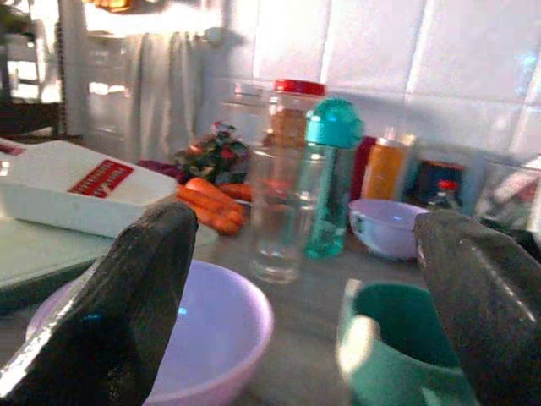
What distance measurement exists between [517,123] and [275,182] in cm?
45.9

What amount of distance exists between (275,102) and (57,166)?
1.340ft

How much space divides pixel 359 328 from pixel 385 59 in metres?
0.617

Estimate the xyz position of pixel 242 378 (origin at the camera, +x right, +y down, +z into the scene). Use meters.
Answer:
(-0.016, 0.100, 0.191)

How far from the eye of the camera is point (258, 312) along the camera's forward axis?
242 mm

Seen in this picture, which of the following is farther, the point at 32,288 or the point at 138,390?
the point at 32,288

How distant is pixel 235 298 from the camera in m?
0.265

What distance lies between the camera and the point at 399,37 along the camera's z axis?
0.654m

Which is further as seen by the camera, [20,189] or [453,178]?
[453,178]

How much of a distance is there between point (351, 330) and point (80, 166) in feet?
1.384

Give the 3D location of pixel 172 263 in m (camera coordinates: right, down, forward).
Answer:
(-0.022, 0.015, 0.078)

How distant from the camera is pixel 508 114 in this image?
0.576 metres

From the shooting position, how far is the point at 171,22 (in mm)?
976

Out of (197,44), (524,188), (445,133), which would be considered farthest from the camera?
(197,44)

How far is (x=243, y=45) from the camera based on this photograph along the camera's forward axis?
2.796ft

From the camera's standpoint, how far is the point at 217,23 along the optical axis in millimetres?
884

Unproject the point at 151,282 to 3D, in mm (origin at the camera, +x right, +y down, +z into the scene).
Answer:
(-23, 16, 68)

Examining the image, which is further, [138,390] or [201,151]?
[201,151]

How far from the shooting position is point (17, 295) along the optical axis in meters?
0.303

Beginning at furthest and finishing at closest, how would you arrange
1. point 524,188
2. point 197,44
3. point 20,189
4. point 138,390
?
point 197,44 → point 524,188 → point 20,189 → point 138,390

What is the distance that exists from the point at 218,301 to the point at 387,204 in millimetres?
388

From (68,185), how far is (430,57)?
2.066 feet

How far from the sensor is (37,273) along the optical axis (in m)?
0.325
